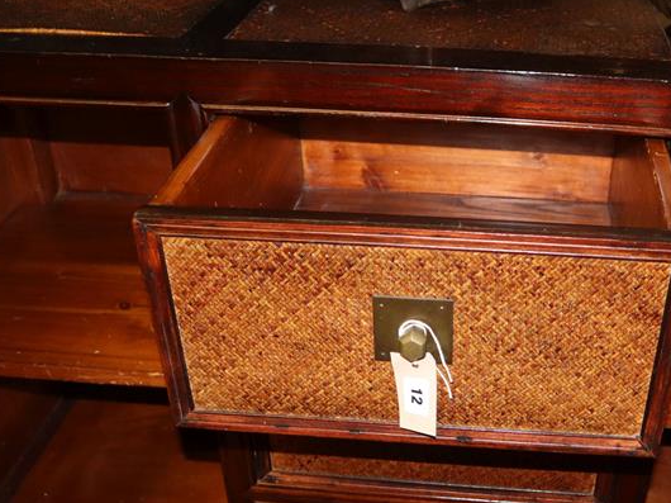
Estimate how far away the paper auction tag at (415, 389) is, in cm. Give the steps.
Endpoints: (427, 353), (424, 435)
True size ≈ 7.1 cm
Size in pixels = √((427 − 424)² + (435 − 353)²) = 82 px
Focal length ≈ 870 px
Depth = focal length × true size / size in pixels = 870 × 7.1 / 82 = 75.3 cm
